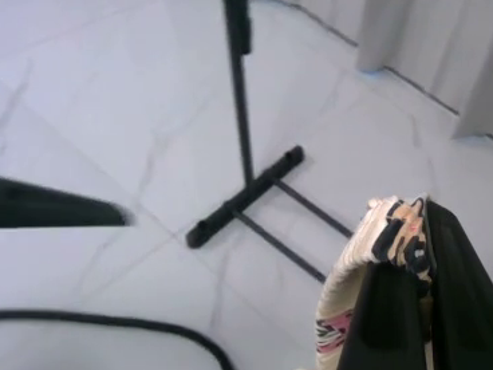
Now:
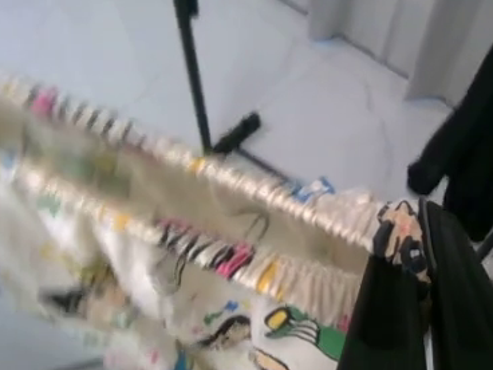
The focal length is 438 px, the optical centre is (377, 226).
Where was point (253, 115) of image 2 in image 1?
[297, 148]
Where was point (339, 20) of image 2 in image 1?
[389, 53]
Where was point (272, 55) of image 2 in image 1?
[319, 86]
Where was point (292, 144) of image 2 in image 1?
[335, 179]
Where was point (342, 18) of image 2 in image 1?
[392, 50]
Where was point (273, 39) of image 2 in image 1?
[321, 70]
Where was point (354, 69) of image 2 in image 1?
[401, 102]
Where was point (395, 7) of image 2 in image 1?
[449, 42]
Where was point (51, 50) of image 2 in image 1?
[104, 75]
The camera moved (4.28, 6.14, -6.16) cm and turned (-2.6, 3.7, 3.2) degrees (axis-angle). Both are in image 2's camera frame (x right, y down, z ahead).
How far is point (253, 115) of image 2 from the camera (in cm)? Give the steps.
Match in image 1: (297, 148)
Lens distortion: small
Corrected for the turn = (297, 148) rotated by (2.6, -3.7, -3.2) degrees = (262, 132)
Shift in y = 132 - 115 = 17 px
Pixels from centre = 132 - 226 = -94 px
Depth = (focal length * move down - pixels from centre * move ahead) / shift = (438 * 6.14 - (-94) * (-6.16)) / 17 = (2689.32 - 579.04) / 17 = 2110.28 / 17 = 124.1 cm
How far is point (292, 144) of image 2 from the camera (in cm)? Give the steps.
Match in image 1: (335, 179)
Lens distortion: small
Corrected for the turn = (335, 179) rotated by (2.6, -3.7, -3.2) degrees = (303, 162)
Shift in y = 162 - 144 = 18 px
Pixels from centre = 162 - 226 = -64 px
Depth = (focal length * move down - pixels from centre * move ahead) / shift = (438 * 6.14 - (-64) * (-6.16)) / 18 = (2689.32 - 394.24) / 18 = 2295.08 / 18 = 127.5 cm
